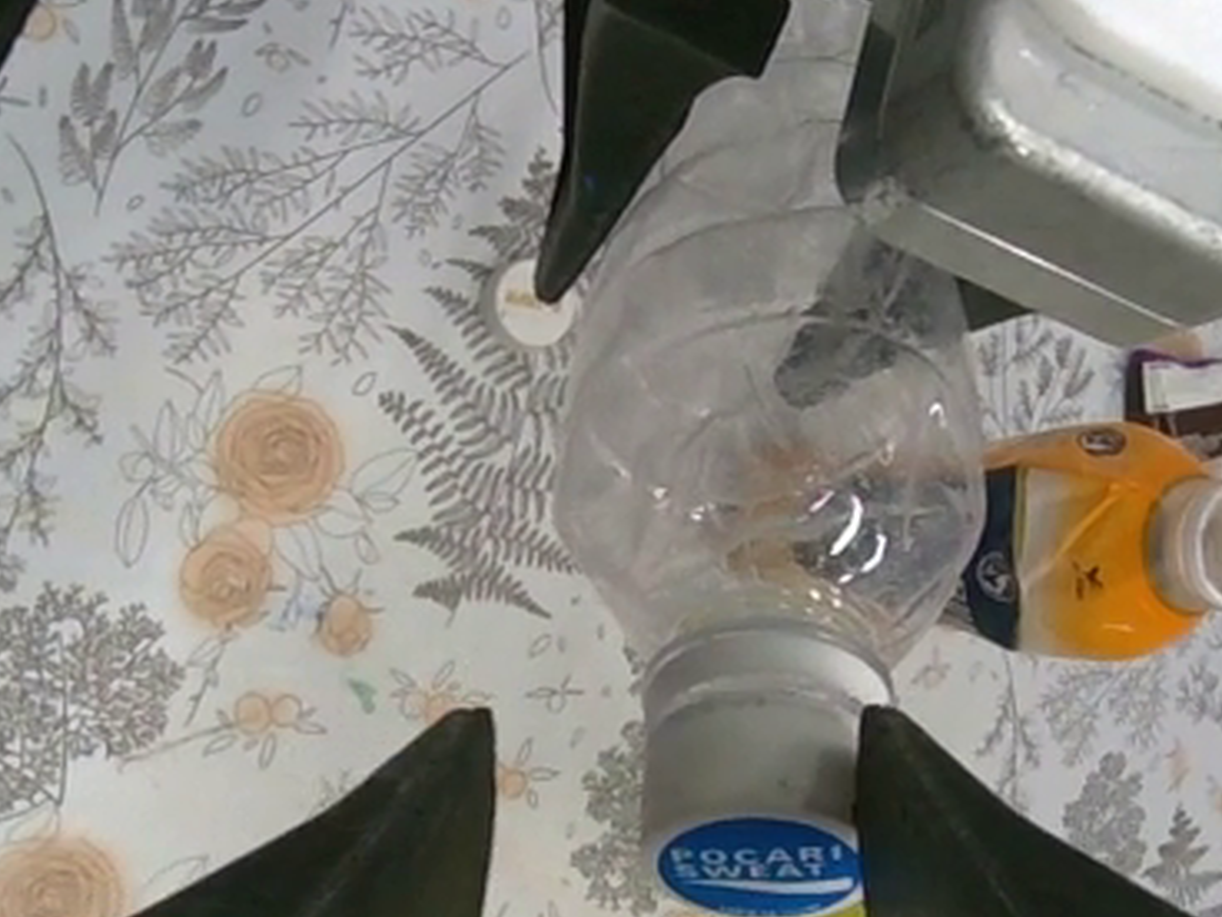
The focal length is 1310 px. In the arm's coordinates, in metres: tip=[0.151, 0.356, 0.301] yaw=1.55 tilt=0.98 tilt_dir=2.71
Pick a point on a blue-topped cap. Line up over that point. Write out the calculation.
Blue-topped cap: pixel (752, 828)
Where the gripper would land: (673, 737)
Error right in the picture ≈ 0.005 m
Error up in the picture ≈ -0.009 m
Picture right, in the arm's axes = (cos(yaw), sin(yaw)) = (cos(1.55), sin(1.55)) = (0.021, 1.000)
Picture up, in the arm's axes = (-sin(yaw), cos(yaw)) = (-1.000, 0.021)
Move = error right * picture right + error up * picture up = 0.005 * (0.021, 1.000) + (-0.009) * (-1.000, 0.021) = (0.009, 0.005) m
Goal = tip + move = (0.151, 0.356) + (0.009, 0.005) = (0.160, 0.361) m
Length of the move = sqrt(0.009^2 + 0.005^2) = 0.010 m
Already lined up (within 0.02 m)? 0.010 < 0.02, so yes
